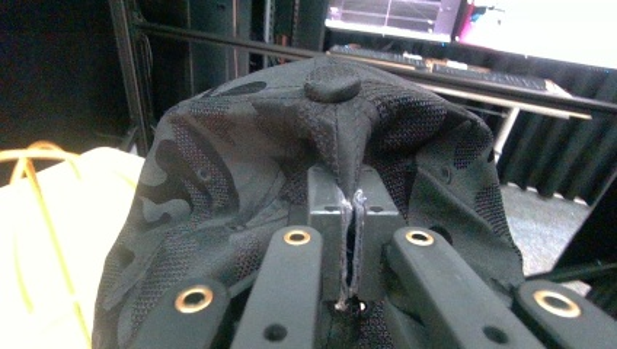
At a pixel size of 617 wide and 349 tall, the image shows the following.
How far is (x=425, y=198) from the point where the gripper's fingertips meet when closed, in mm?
46

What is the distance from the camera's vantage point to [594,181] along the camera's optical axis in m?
1.887

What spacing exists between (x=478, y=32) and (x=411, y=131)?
1596 millimetres

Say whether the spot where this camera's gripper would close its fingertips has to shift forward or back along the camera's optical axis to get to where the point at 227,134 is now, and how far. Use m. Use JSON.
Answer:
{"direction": "forward", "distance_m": 0.021}

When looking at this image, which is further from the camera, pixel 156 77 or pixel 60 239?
pixel 156 77

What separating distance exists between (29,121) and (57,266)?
122.1 centimetres

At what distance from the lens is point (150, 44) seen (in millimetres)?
1505

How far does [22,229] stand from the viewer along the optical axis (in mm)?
509

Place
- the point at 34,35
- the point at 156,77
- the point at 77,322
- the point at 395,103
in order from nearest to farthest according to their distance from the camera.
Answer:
1. the point at 395,103
2. the point at 77,322
3. the point at 34,35
4. the point at 156,77

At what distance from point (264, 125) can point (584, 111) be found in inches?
46.69

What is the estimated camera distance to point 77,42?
4.478ft

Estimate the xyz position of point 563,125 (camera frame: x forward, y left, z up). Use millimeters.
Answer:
(1807, -1474, 279)

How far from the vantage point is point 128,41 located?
1.388 m

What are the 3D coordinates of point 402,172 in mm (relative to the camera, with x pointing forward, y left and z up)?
(139, -41, 1)

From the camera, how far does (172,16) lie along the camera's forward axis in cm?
132.5

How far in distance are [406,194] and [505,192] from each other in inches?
90.02

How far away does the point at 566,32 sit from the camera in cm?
134.1

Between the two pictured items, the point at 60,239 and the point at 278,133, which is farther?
the point at 60,239

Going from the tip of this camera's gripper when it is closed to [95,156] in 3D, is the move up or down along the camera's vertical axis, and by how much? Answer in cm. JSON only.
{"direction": "up", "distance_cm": 4.8}

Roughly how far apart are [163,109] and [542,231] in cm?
214.5

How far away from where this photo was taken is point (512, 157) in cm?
199.1

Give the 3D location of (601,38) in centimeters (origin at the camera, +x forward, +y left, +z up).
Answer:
(132.6, -123.5, 57.1)

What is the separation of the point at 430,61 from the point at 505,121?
0.463m

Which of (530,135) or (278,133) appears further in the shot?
(530,135)

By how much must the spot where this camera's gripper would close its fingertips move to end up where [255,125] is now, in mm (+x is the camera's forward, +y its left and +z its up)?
(16, 30, 26)

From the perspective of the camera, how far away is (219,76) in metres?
1.662

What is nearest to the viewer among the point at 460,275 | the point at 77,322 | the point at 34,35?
the point at 460,275
